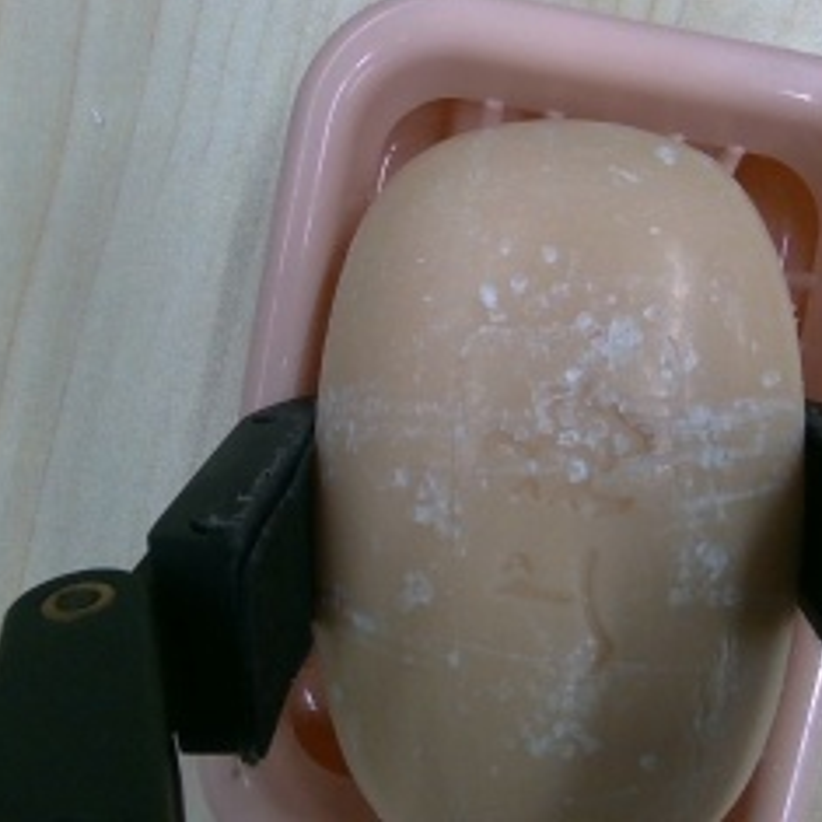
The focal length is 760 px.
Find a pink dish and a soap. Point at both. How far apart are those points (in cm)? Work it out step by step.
Pink dish: at (449, 61), depth ≈ 10.4 cm
Soap: at (561, 376), depth ≈ 7.5 cm
Difference in the image plane ≈ 4.6 cm
Depth difference = 10.4 - 7.5 = 2.9 cm
Distance = √(difference in the image plane² + depth difference²) = √(4.6² + 2.9²) = 5.4 cm
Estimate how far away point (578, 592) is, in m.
0.074
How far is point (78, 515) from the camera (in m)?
0.132
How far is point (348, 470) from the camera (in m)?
0.080
